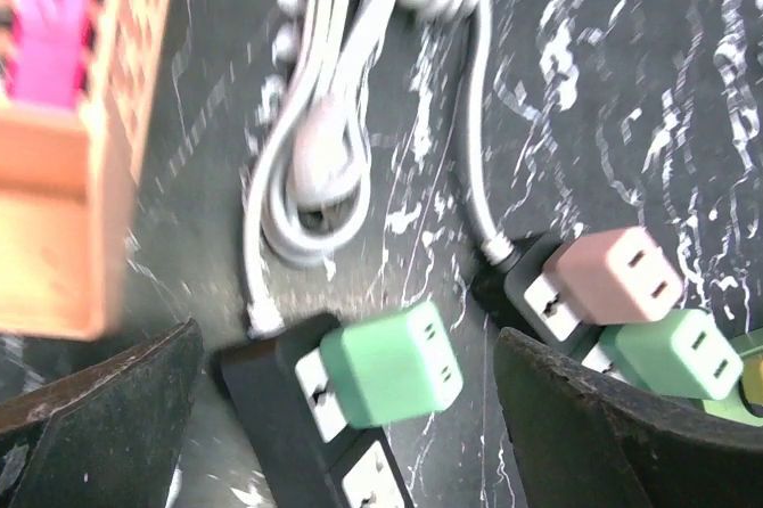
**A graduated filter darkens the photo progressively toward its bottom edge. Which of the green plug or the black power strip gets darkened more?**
the black power strip

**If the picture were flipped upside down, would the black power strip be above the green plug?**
yes

